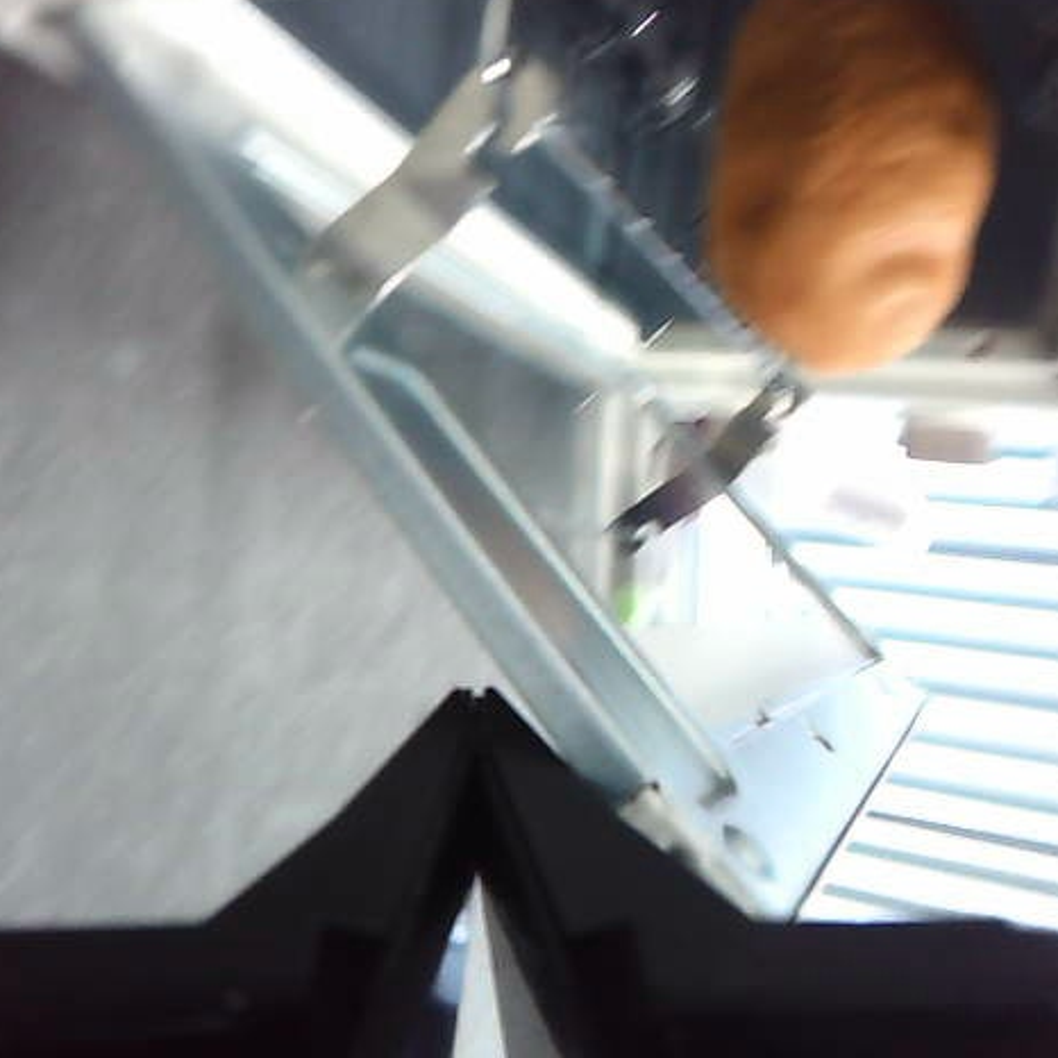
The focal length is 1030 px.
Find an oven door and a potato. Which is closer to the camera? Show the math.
Oven door: at (502, 584), depth: about 12.8 cm
Potato: at (847, 171), depth: about 21.9 cm
Depths: 12.8 < 21.9
Answer: oven door
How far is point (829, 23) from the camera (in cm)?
22.2
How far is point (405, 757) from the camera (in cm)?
10.9
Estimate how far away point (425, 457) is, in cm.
13.4
